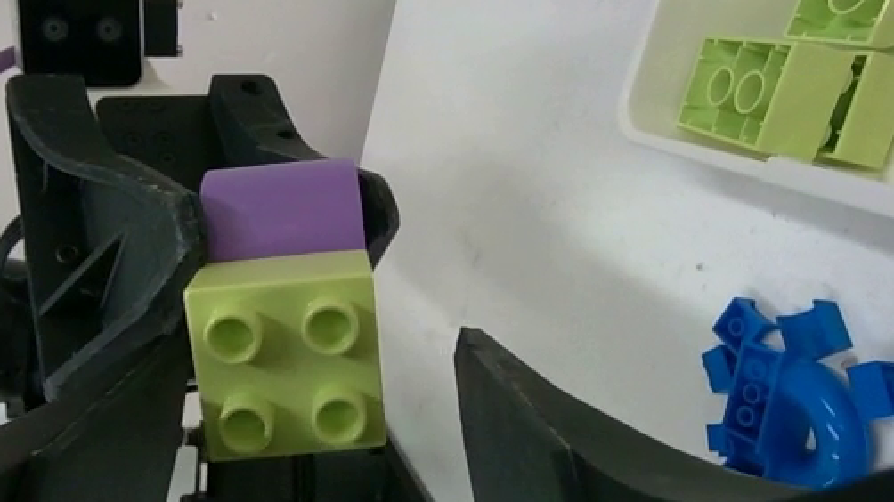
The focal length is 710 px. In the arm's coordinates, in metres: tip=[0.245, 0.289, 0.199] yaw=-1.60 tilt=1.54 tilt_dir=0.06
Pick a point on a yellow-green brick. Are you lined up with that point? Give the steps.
Yellow-green brick: pixel (289, 355)
Spot straight below the gripper: (320, 345)
Offset right in the picture: about 0.018 m (measured in the arm's xy plane; from this camera angle, the point appears left of the landing spot)
Offset up in the picture: about -0.012 m
Picture right, in the arm's axes = (cos(yaw), sin(yaw)) = (cos(-1.60), sin(-1.60)) = (-0.029, -1.000)
Picture up, in the arm's axes = (-sin(yaw), cos(yaw)) = (1.000, -0.029)
Move = offset right * picture right + offset up * picture up = 0.018 * (-0.029, -1.000) + (-0.012) * (1.000, -0.029) = (-0.013, -0.018) m
Goal = tip + move = (0.245, 0.289) + (-0.013, -0.018) = (0.232, 0.271) m
Length of the move = sqrt((-0.013)^2 + (-0.018)^2) = 0.022 m
Lined up (within 0.02 m)? 0.022 >= 0.02, so no
